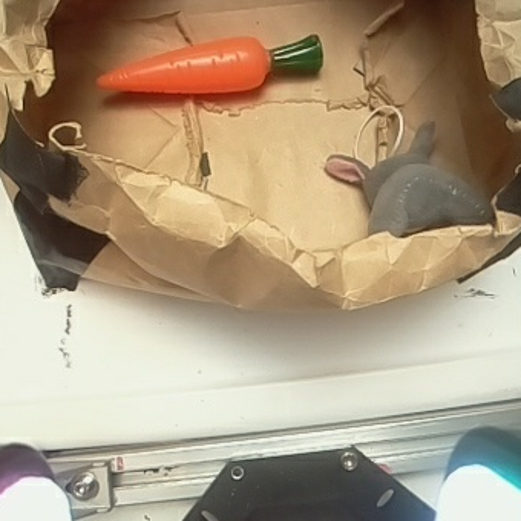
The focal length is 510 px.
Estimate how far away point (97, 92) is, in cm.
30.8
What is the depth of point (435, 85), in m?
0.298
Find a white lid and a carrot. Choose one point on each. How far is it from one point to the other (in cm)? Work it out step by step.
White lid: at (279, 366), depth ≈ 29.6 cm
Carrot: at (201, 65), depth ≈ 28.4 cm
Difference across the image ≈ 17.8 cm
Depth difference = 29.6 − 28.4 = 1.2 cm
Distance = √(difference across the image² + depth difference²) = √(17.8² + 1.2²) = 17.8 cm
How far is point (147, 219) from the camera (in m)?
0.191
